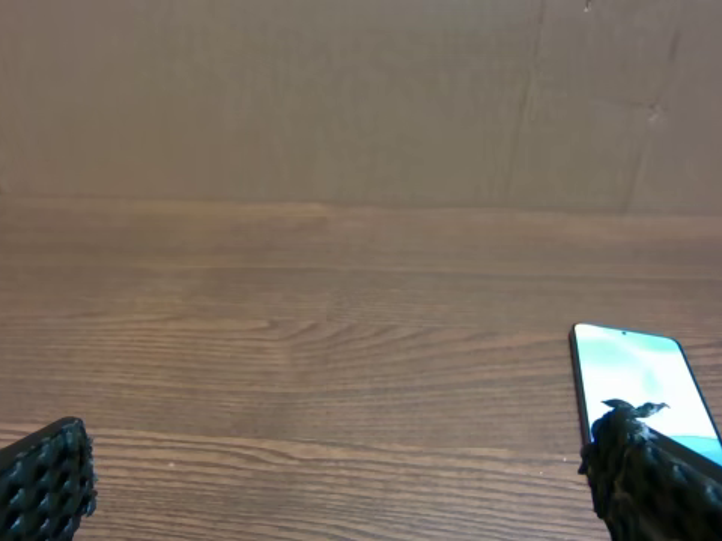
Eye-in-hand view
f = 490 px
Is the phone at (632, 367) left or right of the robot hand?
right
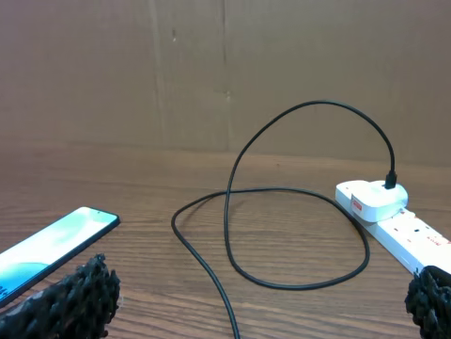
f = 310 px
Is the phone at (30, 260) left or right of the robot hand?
left
